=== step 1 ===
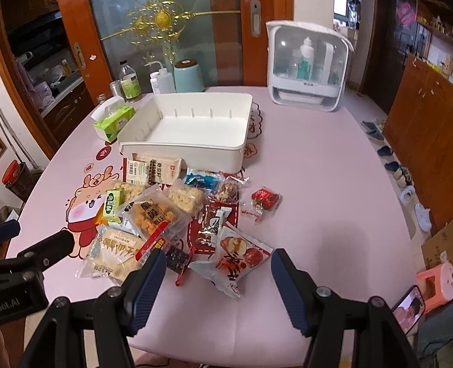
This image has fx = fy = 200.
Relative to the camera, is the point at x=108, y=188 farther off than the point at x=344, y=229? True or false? True.
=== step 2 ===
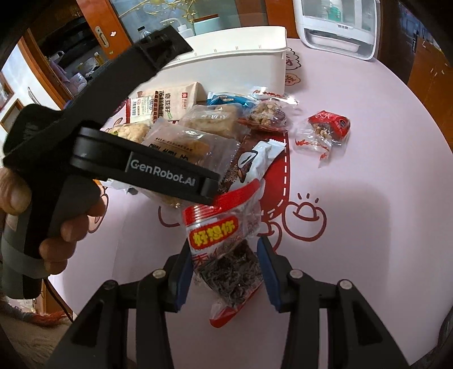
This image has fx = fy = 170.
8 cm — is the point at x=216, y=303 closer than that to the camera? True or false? False.
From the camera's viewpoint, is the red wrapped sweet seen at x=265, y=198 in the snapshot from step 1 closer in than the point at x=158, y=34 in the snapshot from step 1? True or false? True.
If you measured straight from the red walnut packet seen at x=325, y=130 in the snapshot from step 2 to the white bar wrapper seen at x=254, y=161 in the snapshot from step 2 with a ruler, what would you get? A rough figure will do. That's roughly 9 cm.
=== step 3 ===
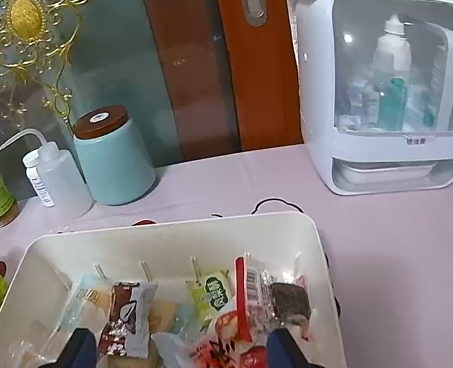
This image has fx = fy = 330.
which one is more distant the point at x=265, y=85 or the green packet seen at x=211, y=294 Farther: the point at x=265, y=85
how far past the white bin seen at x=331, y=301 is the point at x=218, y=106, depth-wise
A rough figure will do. That's about 34 cm.
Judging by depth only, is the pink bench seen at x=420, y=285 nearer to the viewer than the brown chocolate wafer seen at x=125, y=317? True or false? False.
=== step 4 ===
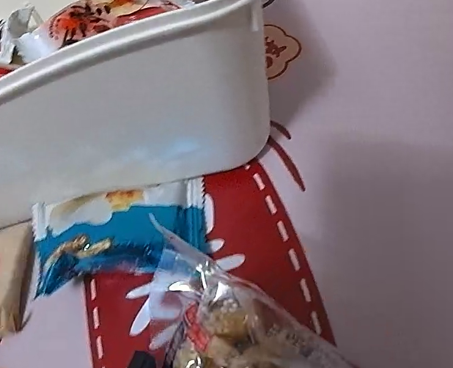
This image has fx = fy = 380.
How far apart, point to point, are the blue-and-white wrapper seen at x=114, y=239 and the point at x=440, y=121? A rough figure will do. I get 16 cm.
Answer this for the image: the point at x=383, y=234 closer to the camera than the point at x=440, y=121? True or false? True.
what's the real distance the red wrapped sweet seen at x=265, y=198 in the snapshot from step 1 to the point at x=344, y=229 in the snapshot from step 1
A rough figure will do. Best guess: 18 cm.
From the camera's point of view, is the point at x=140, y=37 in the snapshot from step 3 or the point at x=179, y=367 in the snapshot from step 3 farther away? It would be the point at x=140, y=37 in the snapshot from step 3.
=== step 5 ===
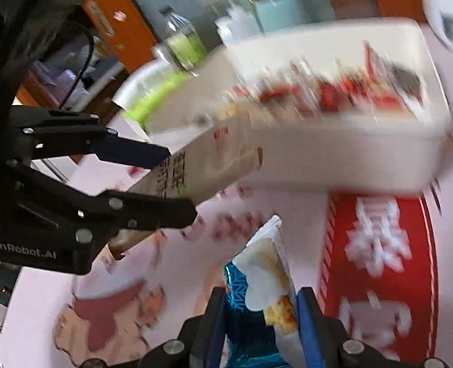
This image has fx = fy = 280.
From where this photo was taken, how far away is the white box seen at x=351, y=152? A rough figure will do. Around 20 cm.
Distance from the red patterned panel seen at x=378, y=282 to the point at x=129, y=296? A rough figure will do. ~26 cm
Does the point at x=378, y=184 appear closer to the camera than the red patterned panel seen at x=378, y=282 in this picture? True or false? False.
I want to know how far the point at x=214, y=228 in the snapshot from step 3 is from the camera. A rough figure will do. About 33 cm.
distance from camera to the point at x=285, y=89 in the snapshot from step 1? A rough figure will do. 59 cm.
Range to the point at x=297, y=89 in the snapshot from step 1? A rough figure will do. It's roughly 57 cm from the lens.
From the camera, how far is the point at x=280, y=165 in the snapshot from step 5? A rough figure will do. It's roughly 25 cm from the lens.
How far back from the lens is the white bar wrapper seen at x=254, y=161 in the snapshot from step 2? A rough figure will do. 16 cm.
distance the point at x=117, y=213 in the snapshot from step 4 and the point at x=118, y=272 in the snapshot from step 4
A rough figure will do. Just about 3 cm.
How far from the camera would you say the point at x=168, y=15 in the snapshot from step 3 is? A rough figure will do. About 48 cm from the camera.
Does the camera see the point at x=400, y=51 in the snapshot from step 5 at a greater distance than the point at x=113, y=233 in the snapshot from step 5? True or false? True.
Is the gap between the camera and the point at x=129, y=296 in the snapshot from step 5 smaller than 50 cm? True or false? True.
